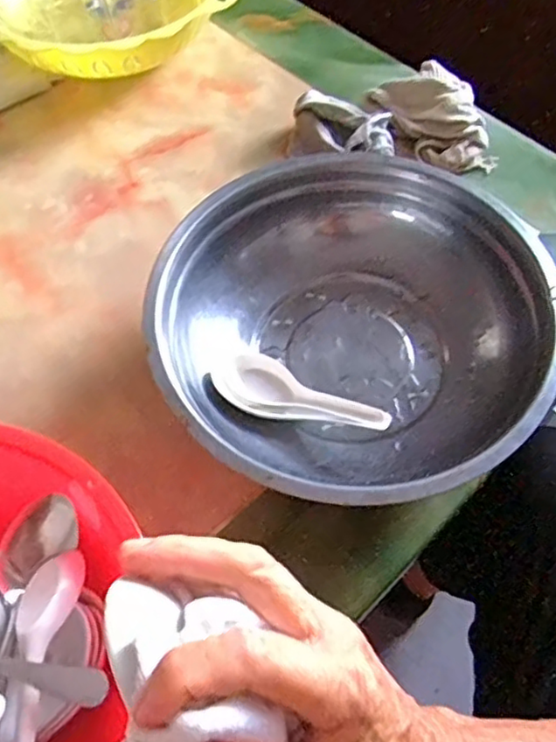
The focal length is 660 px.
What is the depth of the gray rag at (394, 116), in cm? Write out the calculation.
Edge pixels: (292, 111), (488, 133)
Physical size: about 17.0 cm
Size in the image = sqrt((488 - 292)^2 + (133 - 111)^2) = 197 px
Depth = focal length * physical size / size in the image = 660 * 17.0 / 197 = 57.0 cm
